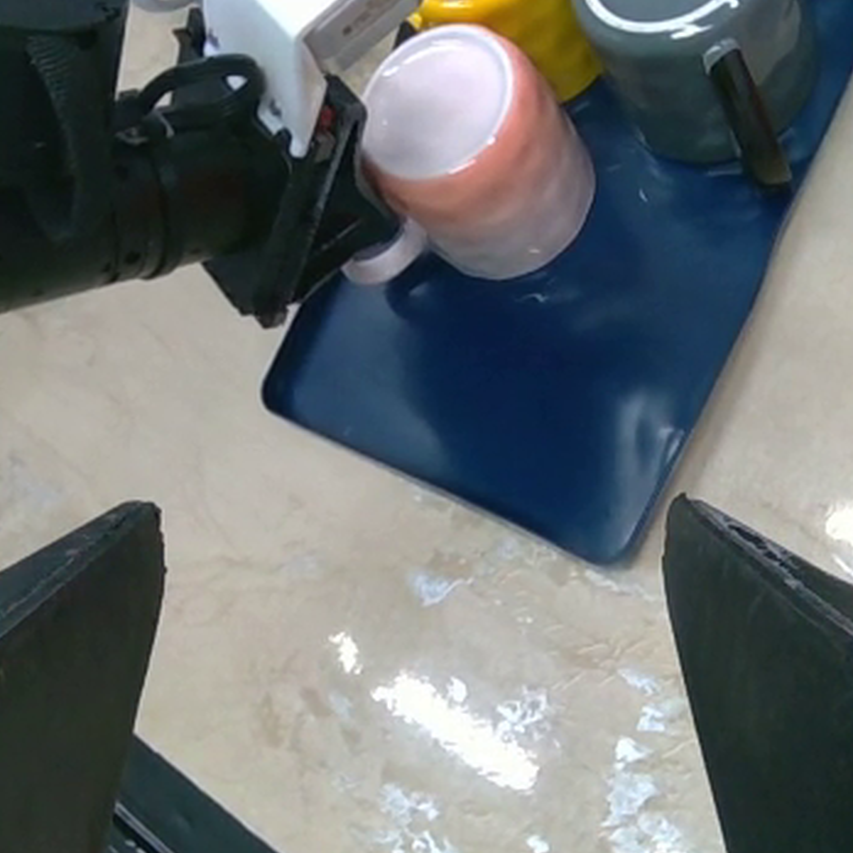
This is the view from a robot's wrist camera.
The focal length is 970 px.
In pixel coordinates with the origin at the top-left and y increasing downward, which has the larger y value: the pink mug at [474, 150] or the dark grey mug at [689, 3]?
the pink mug
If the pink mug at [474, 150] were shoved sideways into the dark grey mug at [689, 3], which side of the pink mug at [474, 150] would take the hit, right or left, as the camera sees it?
right
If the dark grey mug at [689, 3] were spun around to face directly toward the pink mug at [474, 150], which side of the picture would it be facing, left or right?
left
